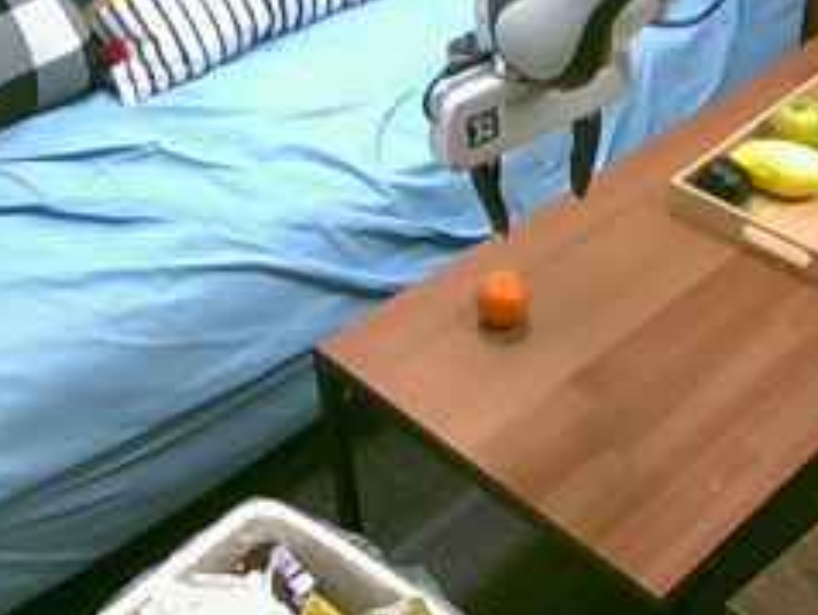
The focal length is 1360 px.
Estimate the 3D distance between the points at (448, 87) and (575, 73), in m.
0.17
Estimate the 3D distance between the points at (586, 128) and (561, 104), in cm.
5.2
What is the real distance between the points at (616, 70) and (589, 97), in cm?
3.5
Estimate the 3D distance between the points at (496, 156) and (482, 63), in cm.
9.3
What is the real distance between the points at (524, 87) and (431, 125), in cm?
8.4
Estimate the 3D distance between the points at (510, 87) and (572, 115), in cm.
8.2
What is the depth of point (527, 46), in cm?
98.3
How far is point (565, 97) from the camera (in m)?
1.20
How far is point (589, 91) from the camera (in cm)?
120.9
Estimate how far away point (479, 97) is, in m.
1.13
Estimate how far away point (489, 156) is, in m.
1.17
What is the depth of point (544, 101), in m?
1.18
